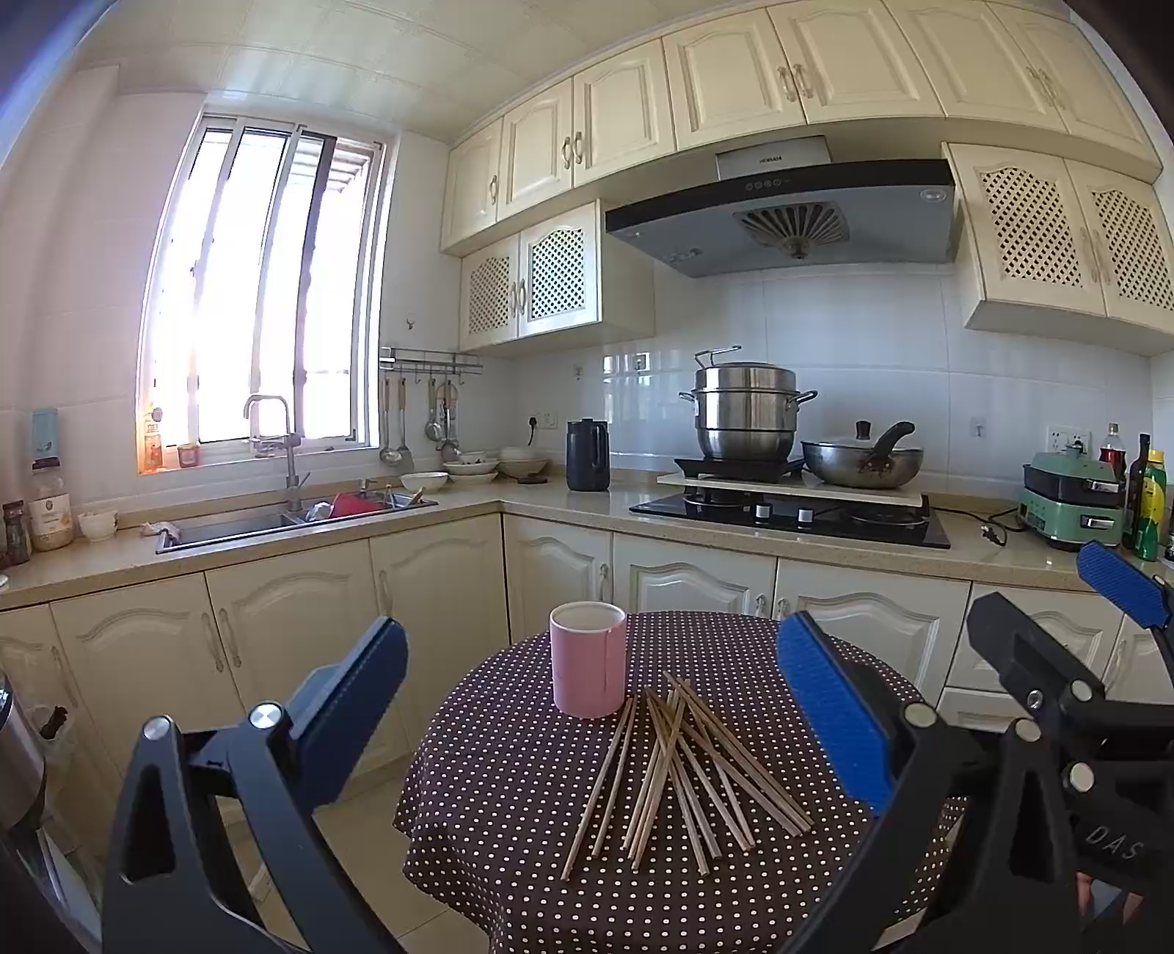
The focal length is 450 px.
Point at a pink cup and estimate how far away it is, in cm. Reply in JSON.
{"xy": [588, 659], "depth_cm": 43.1}
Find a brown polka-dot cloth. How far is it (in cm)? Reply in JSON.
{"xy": [514, 793], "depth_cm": 32.3}
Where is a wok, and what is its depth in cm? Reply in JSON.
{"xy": [866, 459], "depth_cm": 80.8}
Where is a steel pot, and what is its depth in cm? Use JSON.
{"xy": [745, 412], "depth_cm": 103.0}
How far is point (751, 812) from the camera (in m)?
0.283
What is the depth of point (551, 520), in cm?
118.8
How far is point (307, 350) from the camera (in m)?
1.355
